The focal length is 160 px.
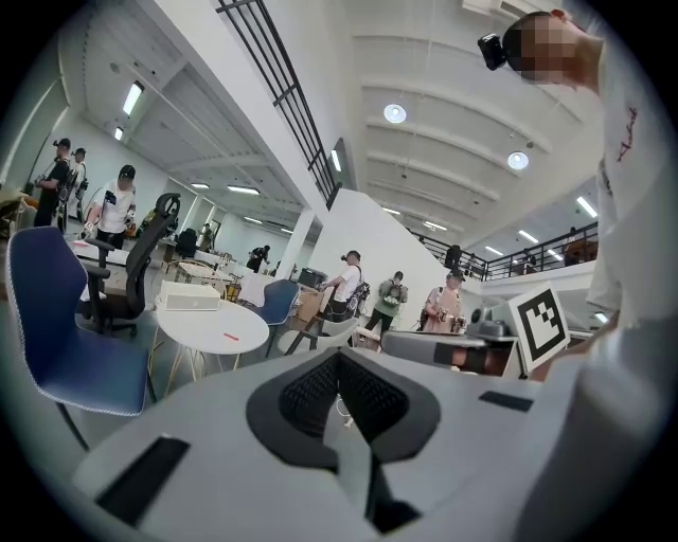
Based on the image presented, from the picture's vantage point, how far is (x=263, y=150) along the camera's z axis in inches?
73.38

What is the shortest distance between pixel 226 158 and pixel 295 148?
1.683m

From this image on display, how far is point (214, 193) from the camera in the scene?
4593mm

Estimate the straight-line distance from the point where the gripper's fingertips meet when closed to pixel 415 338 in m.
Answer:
0.077

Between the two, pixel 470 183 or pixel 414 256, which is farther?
pixel 470 183

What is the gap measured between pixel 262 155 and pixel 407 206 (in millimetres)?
6019

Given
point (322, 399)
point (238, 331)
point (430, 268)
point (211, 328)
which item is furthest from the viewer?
point (430, 268)

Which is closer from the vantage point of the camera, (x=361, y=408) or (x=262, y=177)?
(x=361, y=408)

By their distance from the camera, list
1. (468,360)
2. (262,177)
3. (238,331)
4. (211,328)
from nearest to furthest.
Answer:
(468,360) → (211,328) → (238,331) → (262,177)

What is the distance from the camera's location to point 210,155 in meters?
2.504

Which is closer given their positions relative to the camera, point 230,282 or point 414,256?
point 230,282

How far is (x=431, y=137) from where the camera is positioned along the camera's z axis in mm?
3474

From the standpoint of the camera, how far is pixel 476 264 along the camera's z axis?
15.589 feet

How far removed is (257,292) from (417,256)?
350.0 centimetres

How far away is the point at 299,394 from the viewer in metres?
0.062

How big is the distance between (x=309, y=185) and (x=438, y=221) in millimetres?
5895

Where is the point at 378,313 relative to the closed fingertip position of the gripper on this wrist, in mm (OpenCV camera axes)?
(847, 875, 3107)

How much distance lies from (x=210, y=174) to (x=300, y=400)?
226.78 inches

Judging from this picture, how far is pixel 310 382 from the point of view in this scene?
2.76 inches

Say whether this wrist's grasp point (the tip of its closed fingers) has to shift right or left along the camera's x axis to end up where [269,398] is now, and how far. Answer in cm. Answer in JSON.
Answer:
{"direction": "left", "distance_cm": 3.4}

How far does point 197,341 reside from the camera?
0.393 m

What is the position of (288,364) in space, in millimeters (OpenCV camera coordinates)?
(-26, 50, 75)

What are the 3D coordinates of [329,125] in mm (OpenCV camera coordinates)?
(-183, -3408, 3011)

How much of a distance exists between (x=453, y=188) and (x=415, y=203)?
5.551 feet

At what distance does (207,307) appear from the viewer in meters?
0.592

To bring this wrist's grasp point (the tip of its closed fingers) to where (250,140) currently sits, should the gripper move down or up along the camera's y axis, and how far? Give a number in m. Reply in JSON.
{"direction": "up", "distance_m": 2.157}

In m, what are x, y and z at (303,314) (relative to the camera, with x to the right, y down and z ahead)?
(-0.695, 0.924, 3.138)
